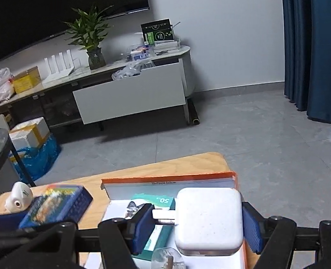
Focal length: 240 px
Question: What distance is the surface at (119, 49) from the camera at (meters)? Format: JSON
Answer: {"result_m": 1.6}

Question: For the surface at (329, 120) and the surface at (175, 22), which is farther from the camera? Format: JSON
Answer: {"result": "surface at (175, 22)"}

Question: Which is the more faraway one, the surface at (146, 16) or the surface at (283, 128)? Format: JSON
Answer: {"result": "surface at (146, 16)"}

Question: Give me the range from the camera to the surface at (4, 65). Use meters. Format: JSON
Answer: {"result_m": 1.6}

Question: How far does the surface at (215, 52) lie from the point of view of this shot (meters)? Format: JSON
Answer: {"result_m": 1.6}

